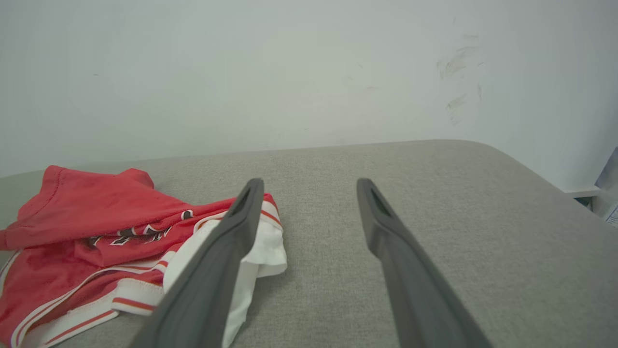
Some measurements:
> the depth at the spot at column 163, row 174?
39.1 cm.
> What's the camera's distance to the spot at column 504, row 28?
48.7 cm.
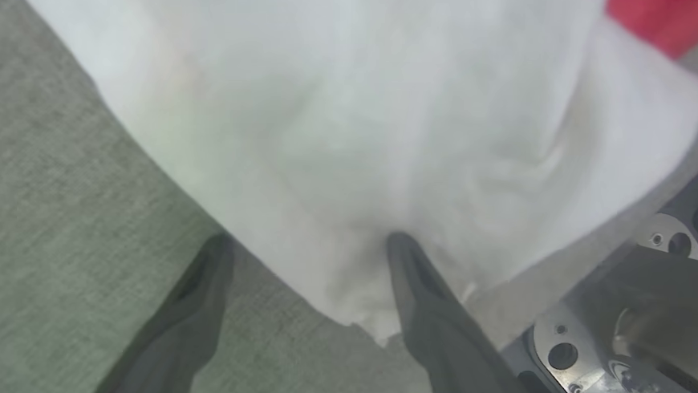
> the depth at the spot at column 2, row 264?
7.7 cm.
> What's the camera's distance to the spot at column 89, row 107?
7.5 cm.
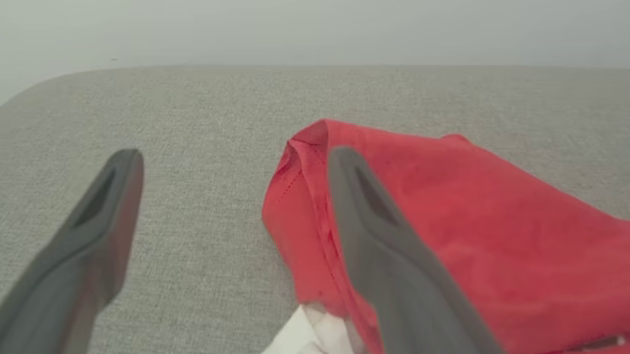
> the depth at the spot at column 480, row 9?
58.2 cm.
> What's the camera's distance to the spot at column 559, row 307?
18.4 cm.
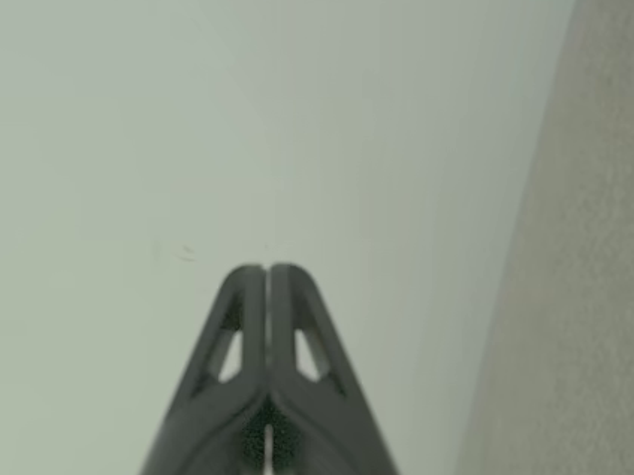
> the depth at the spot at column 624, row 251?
27.8 cm.
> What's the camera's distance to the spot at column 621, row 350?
27.9 cm.
